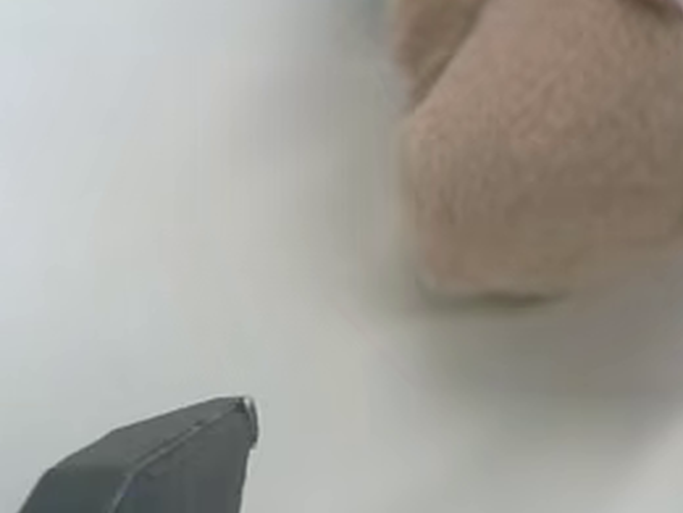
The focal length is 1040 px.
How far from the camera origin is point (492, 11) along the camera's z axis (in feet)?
0.638

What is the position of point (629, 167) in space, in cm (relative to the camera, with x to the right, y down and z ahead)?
(4.9, -1.5, 17.6)

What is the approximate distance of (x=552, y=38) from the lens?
7.14 inches

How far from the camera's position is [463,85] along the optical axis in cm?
18.9

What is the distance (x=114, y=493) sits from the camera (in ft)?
0.243

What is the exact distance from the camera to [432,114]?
191mm

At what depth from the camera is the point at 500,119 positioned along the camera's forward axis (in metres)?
0.181

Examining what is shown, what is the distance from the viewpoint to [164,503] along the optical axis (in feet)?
0.264

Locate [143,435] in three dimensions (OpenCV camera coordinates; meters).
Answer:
(-0.016, 0.015, 0.088)

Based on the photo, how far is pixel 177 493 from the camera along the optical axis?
84 mm

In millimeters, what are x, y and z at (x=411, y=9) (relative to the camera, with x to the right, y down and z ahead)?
(14, -48, 208)

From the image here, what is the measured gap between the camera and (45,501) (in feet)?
0.248
